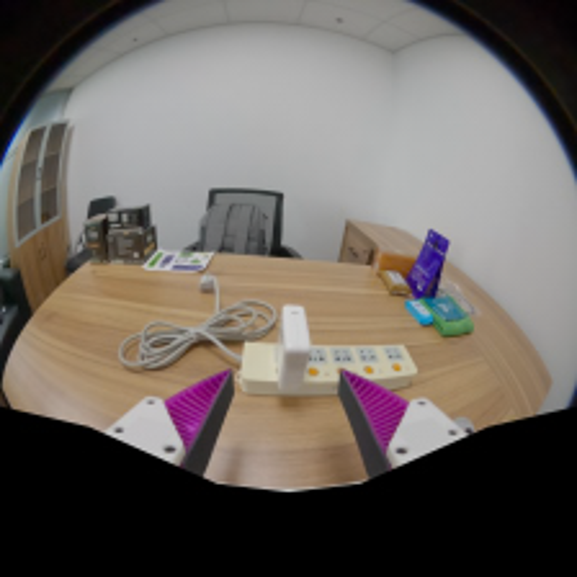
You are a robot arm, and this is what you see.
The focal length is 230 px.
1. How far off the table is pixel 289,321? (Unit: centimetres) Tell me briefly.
It's 11.3 cm up.
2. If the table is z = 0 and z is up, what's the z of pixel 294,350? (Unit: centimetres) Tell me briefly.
It's 10.9 cm up.
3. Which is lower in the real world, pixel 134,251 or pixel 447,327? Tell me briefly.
Pixel 447,327 is lower.
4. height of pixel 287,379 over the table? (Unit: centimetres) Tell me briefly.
It's 6.1 cm up.
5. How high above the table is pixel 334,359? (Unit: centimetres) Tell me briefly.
It's 3.3 cm up.
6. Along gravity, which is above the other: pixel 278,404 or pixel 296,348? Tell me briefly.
Pixel 296,348 is higher.
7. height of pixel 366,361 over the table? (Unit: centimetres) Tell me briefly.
Its height is 3.3 cm.
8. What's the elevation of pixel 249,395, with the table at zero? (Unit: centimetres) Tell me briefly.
Its height is 0.0 cm.
